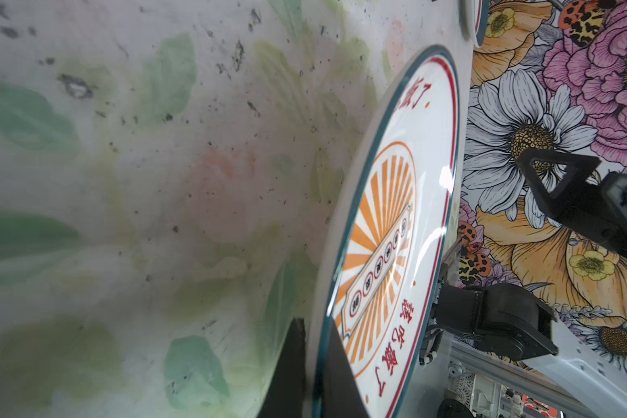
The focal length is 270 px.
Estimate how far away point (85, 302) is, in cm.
8.6
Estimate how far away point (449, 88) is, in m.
0.157
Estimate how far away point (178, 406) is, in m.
0.114
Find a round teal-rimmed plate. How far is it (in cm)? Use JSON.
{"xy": [380, 263], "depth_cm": 15.8}
